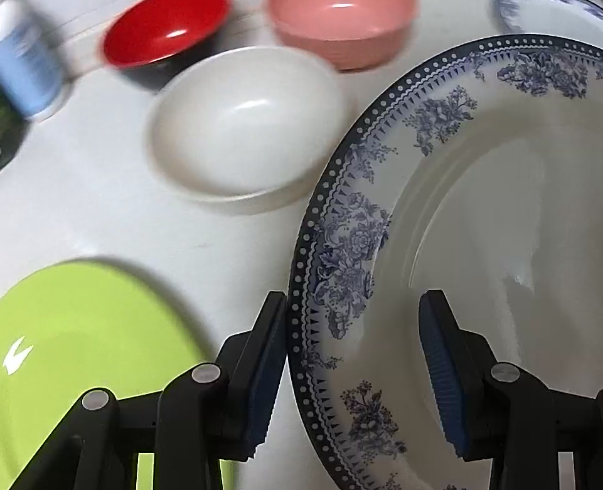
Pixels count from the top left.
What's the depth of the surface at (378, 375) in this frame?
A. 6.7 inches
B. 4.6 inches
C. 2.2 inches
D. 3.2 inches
B. 4.6 inches
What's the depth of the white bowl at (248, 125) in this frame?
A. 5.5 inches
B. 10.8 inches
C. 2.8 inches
B. 10.8 inches
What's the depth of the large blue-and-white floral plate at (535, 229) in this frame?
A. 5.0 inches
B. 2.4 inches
A. 5.0 inches
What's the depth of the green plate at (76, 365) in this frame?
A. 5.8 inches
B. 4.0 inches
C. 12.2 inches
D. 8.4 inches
D. 8.4 inches
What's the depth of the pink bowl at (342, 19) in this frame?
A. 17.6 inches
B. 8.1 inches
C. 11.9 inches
C. 11.9 inches
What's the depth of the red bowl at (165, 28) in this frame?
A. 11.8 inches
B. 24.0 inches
A. 11.8 inches
